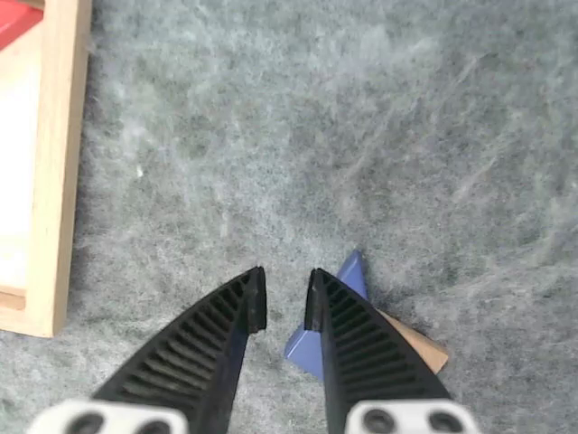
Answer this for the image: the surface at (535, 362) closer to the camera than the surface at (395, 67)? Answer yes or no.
No
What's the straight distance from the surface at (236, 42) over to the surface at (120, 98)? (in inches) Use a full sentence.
A string stretched from the surface at (236, 42) to the surface at (120, 98) would measure 1.8 in.
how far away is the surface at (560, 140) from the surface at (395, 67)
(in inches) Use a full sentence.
The distance separating the surface at (395, 67) and the surface at (560, 140) is roughly 2.4 in.
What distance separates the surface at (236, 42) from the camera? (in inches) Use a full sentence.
Seen from the camera, the surface at (236, 42) lies at a depth of 5.4 in.
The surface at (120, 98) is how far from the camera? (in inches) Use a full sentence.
The range from the camera to the surface at (120, 98) is 5.7 in.
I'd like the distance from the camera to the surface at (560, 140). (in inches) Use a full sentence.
In this image, the depth of the surface at (560, 140) is roughly 5.4 in.
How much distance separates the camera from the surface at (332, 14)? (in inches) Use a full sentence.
The surface at (332, 14) is at a depth of 5.2 in.
